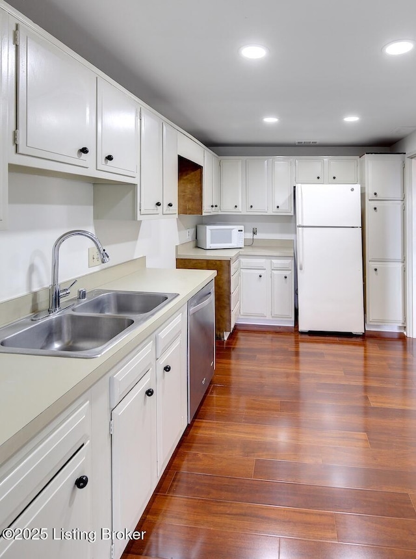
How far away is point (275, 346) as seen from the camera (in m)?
4.50

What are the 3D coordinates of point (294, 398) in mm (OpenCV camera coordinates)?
(645, 889, 3203)

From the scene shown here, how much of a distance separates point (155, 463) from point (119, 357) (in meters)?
0.73

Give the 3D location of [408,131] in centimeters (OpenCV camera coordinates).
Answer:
(216, -159, 460)

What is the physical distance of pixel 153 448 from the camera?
192 centimetres

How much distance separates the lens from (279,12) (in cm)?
192

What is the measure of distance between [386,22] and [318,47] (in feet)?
1.27

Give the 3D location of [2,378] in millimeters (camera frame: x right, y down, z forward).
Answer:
(-589, 284, 1224)

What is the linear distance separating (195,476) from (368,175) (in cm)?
397

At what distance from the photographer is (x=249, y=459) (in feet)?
7.84

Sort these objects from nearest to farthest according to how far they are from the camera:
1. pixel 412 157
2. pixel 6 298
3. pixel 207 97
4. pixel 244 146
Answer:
pixel 6 298
pixel 207 97
pixel 412 157
pixel 244 146

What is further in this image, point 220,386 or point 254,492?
point 220,386

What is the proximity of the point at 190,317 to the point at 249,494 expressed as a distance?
1017 millimetres

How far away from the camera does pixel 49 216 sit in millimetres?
2143

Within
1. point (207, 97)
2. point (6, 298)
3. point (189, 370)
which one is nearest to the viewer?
point (6, 298)

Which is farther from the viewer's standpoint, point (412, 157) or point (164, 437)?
point (412, 157)

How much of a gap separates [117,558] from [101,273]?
160 cm

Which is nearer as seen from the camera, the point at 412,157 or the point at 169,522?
the point at 169,522

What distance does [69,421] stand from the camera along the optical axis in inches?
45.6

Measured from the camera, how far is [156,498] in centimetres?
204

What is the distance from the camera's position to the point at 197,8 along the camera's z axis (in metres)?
1.89

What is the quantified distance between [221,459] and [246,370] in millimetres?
1422

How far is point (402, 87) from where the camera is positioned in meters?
3.06
